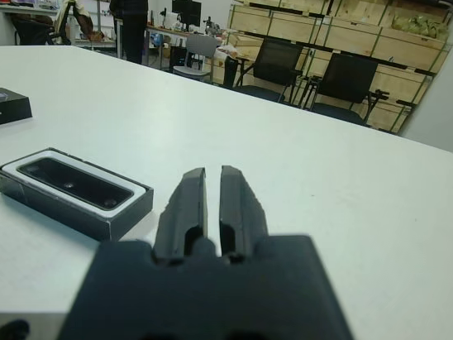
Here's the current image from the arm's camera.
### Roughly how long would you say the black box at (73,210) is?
Best guess, 10.9 centimeters.

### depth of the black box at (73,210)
Roughly 16.0 centimeters.

